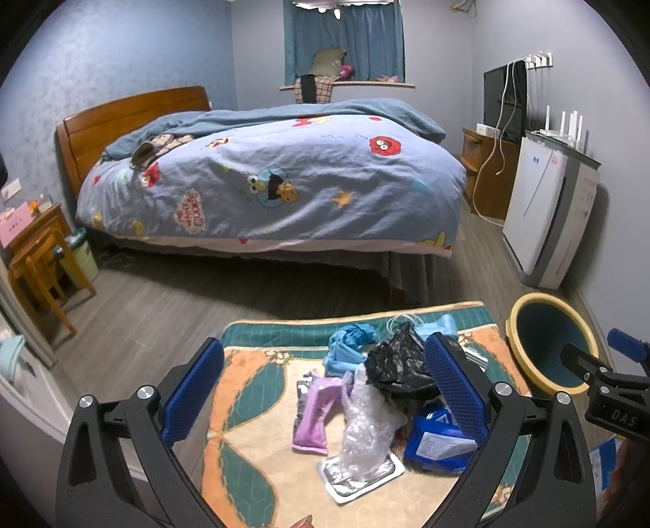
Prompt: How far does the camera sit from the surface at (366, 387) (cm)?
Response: Approx. 30.2 cm.

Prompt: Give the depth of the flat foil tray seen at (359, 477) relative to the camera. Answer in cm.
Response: Approx. 22.3 cm.

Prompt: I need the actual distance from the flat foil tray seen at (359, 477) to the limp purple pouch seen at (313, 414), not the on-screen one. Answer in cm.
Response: Approx. 10.6 cm.

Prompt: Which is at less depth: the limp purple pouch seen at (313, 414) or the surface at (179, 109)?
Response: The limp purple pouch seen at (313, 414).

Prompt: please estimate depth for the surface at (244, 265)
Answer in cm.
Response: Approx. 101.4 cm.

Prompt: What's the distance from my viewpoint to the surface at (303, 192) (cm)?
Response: Approx. 61.5 cm.

